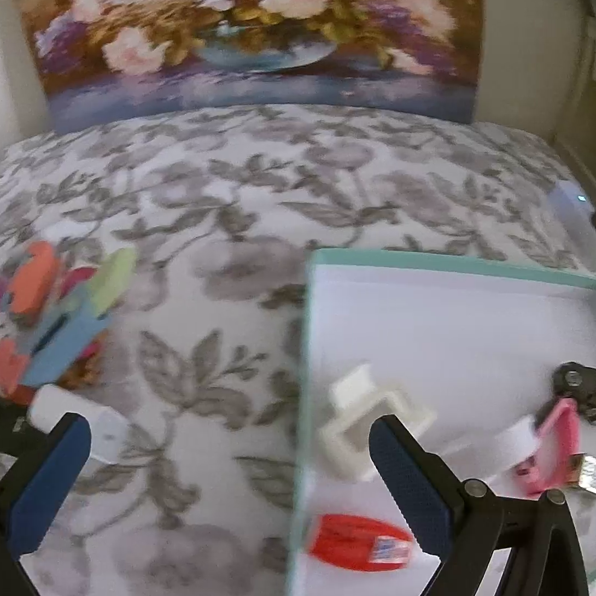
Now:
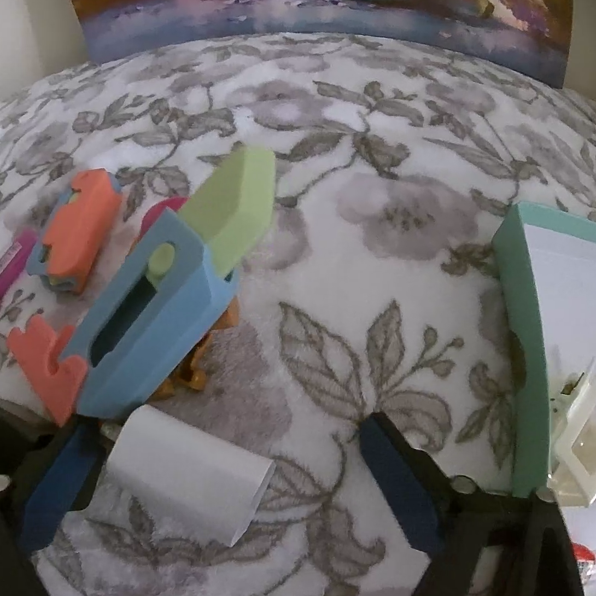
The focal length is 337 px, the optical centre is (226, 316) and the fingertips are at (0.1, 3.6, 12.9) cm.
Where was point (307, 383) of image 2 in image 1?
[152, 379]
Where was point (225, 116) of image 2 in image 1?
[133, 198]
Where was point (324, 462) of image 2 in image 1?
[157, 429]
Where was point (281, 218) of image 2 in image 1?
[154, 276]
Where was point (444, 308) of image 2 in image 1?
[256, 333]
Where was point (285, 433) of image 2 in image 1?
[137, 410]
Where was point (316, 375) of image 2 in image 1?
[158, 375]
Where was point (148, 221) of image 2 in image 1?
[70, 282]
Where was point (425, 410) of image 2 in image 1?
[229, 400]
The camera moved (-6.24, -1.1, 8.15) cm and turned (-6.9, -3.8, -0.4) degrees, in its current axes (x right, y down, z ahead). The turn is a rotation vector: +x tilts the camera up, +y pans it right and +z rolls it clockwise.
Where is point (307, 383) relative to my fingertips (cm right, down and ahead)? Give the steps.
In image 1: (152, 379)
Lens distortion: small
Without the rotation = (152, 379) rotated by (6.9, 3.8, 0.4) degrees = (176, 337)
Parallax in x = 176 − 307 = -131 px
Pixels from centre = 176 − 226 = -50 px
Depth = (focal length × move right − pixels from centre × move ahead) / parallax = (337 × (-6.24) − (-50) × 8.15) / (-131) = (-2102.88 − (-407.5)) / (-131) = -1695.38 / (-131) = 12.9 cm
Right of the camera = (x − centre x) × depth / focal length = (307 − 226) × 12.9 / 337 = 3.1 cm
Down from the camera = (y − centre y) × depth / focal length = (383 − 316) × 12.9 / 337 = 2.6 cm
Offset = (right, down, depth) − fingertips = (3.1, 2.6, 12.9) − (0.1, 3.6, 12.9) = (3.0, -1.0, 0.0) cm
Between the fingers? maybe
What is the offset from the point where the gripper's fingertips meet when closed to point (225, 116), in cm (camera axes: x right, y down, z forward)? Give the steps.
In image 1: (133, 198)
Lens distortion: too large to triangulate
Depth by eye ≈ 19.6 cm
Right of the camera ≈ -0.1 cm
Down from the camera ≈ -13.4 cm
Offset = (right, down, depth) − fingertips = (-0.1, -13.4, 19.6) − (0.1, 3.6, 12.9) = (-0.2, -17.0, 6.7) cm
Between the fingers? no
